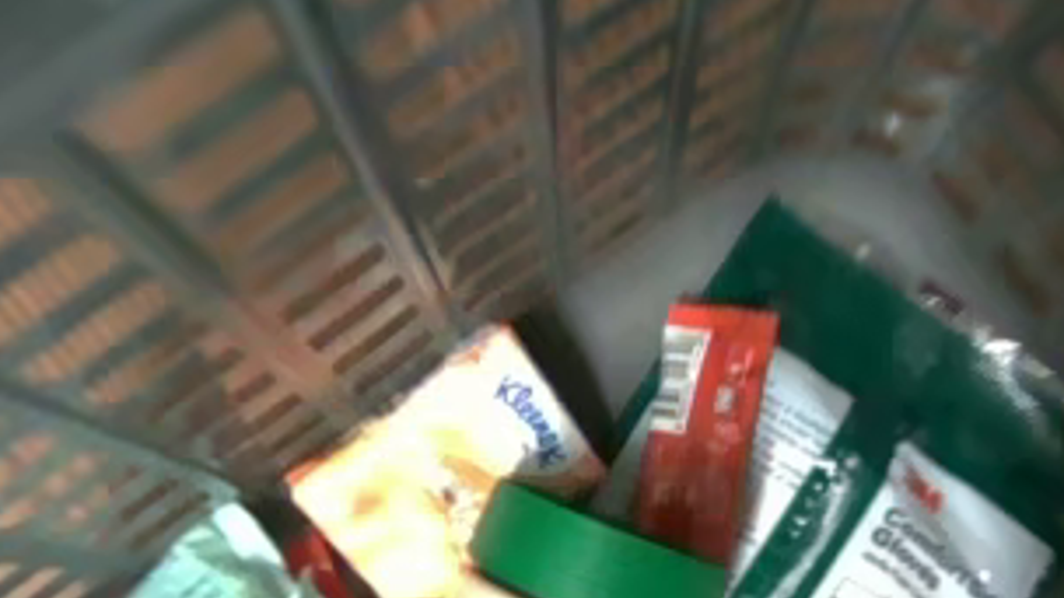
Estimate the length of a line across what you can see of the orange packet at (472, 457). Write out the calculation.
Real span ≈ 7.3 cm
Opposite edges: (344, 553), (555, 396)
Apparent span = √((555 - 344)² + (553 - 396)²) = 263 px
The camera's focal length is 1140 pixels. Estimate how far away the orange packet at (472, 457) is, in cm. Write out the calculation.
Depth = focal length × real span / apparent span = 1140 × 7.3 / 263 = 31.6 cm
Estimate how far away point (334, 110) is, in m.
0.180
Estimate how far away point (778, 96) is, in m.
0.307
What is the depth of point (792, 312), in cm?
34.2
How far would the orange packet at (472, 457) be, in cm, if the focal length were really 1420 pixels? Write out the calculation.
Depth = focal length × real span / apparent span = 1420 × 7.3 / 263 = 39.4 cm
